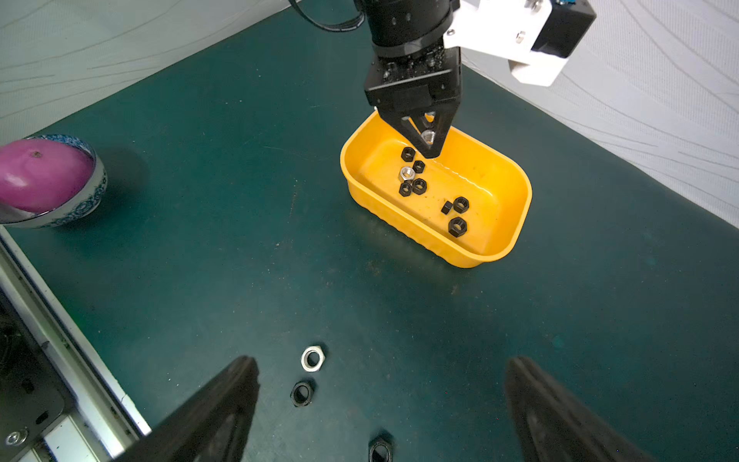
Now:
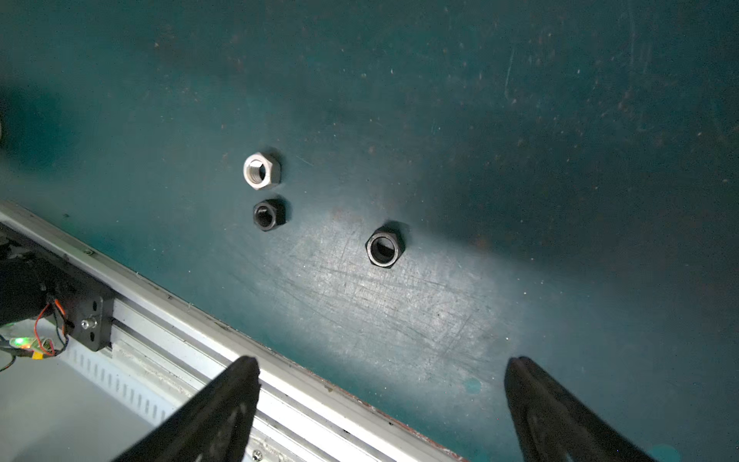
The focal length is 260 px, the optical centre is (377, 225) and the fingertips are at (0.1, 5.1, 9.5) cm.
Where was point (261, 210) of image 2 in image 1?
[299, 388]
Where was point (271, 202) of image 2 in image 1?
[309, 385]
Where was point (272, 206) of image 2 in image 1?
[309, 388]
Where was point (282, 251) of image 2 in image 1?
[296, 426]
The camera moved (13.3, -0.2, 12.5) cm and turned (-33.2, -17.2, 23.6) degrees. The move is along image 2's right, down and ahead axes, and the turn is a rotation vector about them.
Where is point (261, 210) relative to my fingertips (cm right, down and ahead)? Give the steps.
Match in image 1: (299, 388)
Lens distortion: small
Without the rotation = (299, 388) rotated by (33.2, 17.2, -23.6) degrees = (416, 221)
Parallax in x = 416 - 261 = 155 px
Pixels from centre = 416 - 377 = 39 px
Depth = (focal length · move right - pixels from centre · move ahead) / parallax = (260 · 13.3 - 39 · 12.5) / 155 = (3458 - 487.5) / 155 = 2970.5 / 155 = 19.2 cm
Right of the camera = (x - centre x) · depth / focal length = (261 - 377) · 19.2 / 260 = -8.6 cm
Down from the camera = (y - centre y) · depth / focal length = (210 - 225) · 19.2 / 260 = -1.1 cm
Offset = (right, down, depth) - fingertips = (-8.6, -1.1, 19.2) - (0.1, 5.1, 9.5) = (-8.7, -6.2, 9.7) cm
Would closing now pinch that exact spot? no
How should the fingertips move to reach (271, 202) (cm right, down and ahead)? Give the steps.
Match in image 1: (309, 385)
Lens distortion: small
Without the rotation = (309, 385) rotated by (33.2, 17.2, -23.6) degrees = (423, 216)
Parallax in x = 423 - 271 = 152 px
Pixels from centre = 423 - 377 = 46 px
Depth = (focal length · move right - pixels from centre · move ahead) / parallax = (260 · 13.3 - 46 · 12.5) / 152 = (3458 - 575) / 152 = 2883 / 152 = 19.0 cm
Right of the camera = (x - centre x) · depth / focal length = (271 - 377) · 19.0 / 260 = -7.7 cm
Down from the camera = (y - centre y) · depth / focal length = (202 - 225) · 19.0 / 260 = -1.7 cm
Offset = (right, down, depth) - fingertips = (-7.7, -1.7, 19.0) - (0.1, 5.1, 9.5) = (-7.8, -6.8, 9.5) cm
Would closing now pinch that exact spot? no
